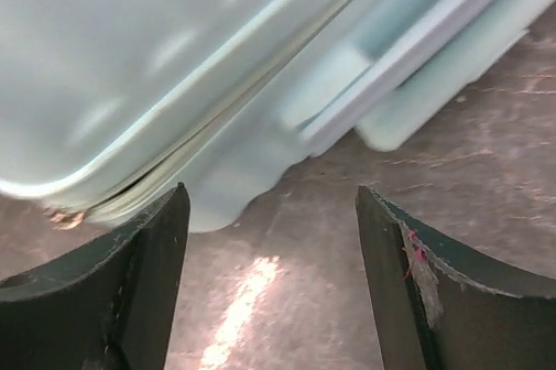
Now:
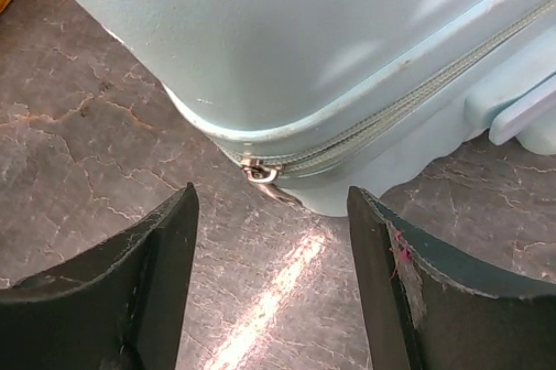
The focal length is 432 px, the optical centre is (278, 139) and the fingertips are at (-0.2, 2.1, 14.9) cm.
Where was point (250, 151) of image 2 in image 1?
[46, 204]
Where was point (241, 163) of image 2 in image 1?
[45, 216]
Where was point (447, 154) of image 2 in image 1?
[301, 161]
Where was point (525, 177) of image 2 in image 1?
[381, 171]
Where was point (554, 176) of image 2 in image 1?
[405, 167]
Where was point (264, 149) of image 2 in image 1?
[55, 201]
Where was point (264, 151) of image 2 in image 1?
[57, 202]
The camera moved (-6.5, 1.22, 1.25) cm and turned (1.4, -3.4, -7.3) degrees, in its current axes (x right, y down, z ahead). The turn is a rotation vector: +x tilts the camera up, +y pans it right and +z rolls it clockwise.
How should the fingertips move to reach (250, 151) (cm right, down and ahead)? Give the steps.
Same point in image 1: (46, 204)
Lens distortion: small
With the camera's turn undone = (46, 204) rotated by (-1.4, 3.4, 7.3) degrees = (71, 185)
Disparity in x = 71 - 250 = -179 px
Pixels from centre = 71 - 278 = -207 px
Depth = (focal length * move right - pixels from centre * move ahead) / disparity = (432 * (-6.5) - (-207) * 1.25) / (-179) = (-2808 - (-258.75)) / (-179) = -2549.25 / (-179) = 14.2 cm
Right of the camera = (x - centre x) * depth / focal length = (250 - 278) * 14.2 / 432 = -0.9 cm
Down from the camera = (y - centre y) * depth / focal length = (151 - 139) * 14.2 / 432 = 0.4 cm
From the fingertips = (right, down, depth) - fingertips = (-0.9, 0.4, 14.2) - (-0.2, 2.1, 14.9) = (-0.7, -1.7, -0.7) cm
Between the fingers? maybe
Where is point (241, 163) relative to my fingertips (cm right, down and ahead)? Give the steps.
Same point in image 1: (45, 216)
Lens distortion: small
With the camera's turn undone = (45, 216) rotated by (-1.4, 3.4, 7.3) degrees = (68, 197)
Disparity in x = 68 - 241 = -173 px
Pixels from centre = 68 - 278 = -210 px
Depth = (focal length * move right - pixels from centre * move ahead) / disparity = (432 * (-6.5) - (-210) * 1.25) / (-173) = (-2808 - (-262.5)) / (-173) = -2545.5 / (-173) = 14.7 cm
Right of the camera = (x - centre x) * depth / focal length = (241 - 278) * 14.7 / 432 = -1.3 cm
Down from the camera = (y - centre y) * depth / focal length = (163 - 139) * 14.7 / 432 = 0.8 cm
From the fingertips = (right, down, depth) - fingertips = (-1.3, 0.8, 14.7) - (-0.2, 2.1, 14.9) = (-1.1, -1.3, -0.2) cm
Between the fingers? maybe
